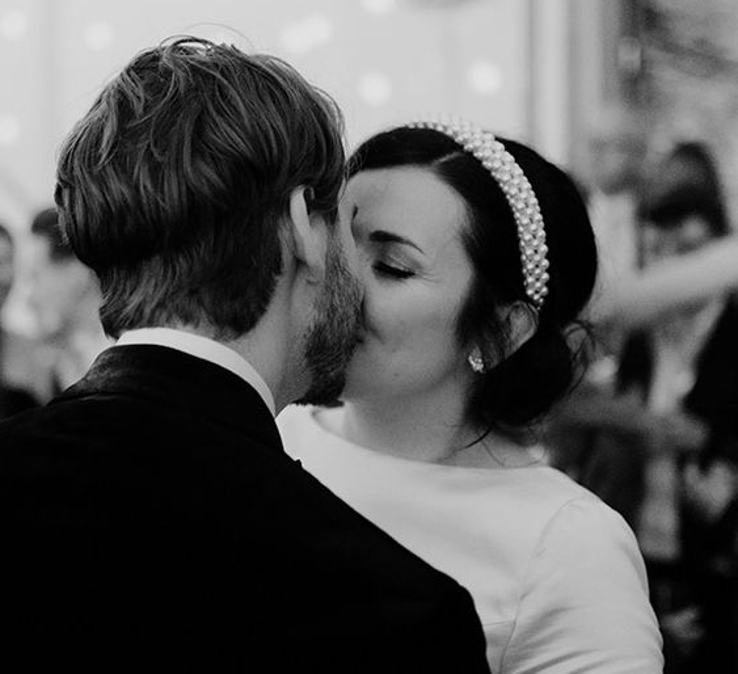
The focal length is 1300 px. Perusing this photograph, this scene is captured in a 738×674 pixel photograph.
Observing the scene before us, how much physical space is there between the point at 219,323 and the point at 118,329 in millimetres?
91

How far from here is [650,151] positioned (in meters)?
2.66

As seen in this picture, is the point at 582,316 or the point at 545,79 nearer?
the point at 582,316

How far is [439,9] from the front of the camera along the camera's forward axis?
3023 millimetres

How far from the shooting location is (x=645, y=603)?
4.68ft

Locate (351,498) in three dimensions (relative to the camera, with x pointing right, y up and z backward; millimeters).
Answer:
(-21, -202, -1627)

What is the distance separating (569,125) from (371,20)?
25.0 inches

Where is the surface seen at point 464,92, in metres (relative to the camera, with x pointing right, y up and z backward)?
(0.22, 0.56, -2.99)

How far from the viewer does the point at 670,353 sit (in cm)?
265

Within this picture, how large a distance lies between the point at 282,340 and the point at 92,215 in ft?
0.67

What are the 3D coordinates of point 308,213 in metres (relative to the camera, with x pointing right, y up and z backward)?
(-0.06, 0.11, -1.20)

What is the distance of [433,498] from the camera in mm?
1558

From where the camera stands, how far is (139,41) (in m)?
3.66

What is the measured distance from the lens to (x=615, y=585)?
1398 millimetres

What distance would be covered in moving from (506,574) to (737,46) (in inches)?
59.7

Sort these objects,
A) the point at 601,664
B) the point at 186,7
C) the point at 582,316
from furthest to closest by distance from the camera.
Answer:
the point at 186,7 → the point at 582,316 → the point at 601,664

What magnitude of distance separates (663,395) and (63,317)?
1.87 meters

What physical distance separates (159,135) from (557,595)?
25.9 inches

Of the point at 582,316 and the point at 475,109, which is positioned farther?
the point at 475,109

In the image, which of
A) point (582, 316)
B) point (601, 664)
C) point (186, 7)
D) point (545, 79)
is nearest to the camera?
point (601, 664)

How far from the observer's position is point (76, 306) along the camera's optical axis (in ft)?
12.3

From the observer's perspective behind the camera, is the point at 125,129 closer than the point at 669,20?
Yes

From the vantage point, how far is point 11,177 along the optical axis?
3.98 meters
